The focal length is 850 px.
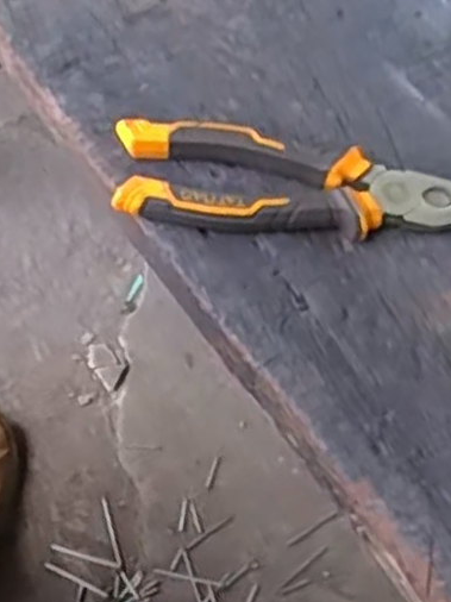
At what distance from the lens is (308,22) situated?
0.509m

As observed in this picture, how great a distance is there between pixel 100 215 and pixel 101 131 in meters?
0.447

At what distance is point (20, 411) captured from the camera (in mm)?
814

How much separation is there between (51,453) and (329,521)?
0.270 metres

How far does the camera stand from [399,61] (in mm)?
497

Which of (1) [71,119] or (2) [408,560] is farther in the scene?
(1) [71,119]

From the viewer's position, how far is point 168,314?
86.1 centimetres

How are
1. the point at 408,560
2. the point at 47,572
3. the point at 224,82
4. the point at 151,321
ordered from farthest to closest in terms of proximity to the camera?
the point at 151,321 > the point at 47,572 > the point at 224,82 > the point at 408,560

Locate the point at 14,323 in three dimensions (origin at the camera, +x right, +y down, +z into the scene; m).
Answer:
(-0.214, 0.022, 0.858)

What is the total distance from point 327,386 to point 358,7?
23.5 cm

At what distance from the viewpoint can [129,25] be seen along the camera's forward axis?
0.499 meters

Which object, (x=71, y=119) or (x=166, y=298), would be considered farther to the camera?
(x=166, y=298)

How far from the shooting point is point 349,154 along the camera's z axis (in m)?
0.444

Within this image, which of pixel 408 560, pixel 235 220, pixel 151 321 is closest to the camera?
pixel 408 560

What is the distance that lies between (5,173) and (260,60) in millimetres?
502

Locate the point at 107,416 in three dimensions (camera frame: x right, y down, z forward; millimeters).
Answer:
(-115, 113, 824)

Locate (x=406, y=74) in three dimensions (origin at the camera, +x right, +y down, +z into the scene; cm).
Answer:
(10.0, -12.6, 49.4)

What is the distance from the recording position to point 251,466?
808 mm

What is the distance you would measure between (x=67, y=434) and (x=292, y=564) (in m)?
0.245

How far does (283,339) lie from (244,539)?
0.409 m

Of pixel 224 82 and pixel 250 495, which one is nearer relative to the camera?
pixel 224 82

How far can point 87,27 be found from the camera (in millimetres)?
495

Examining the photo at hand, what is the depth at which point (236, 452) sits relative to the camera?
812mm
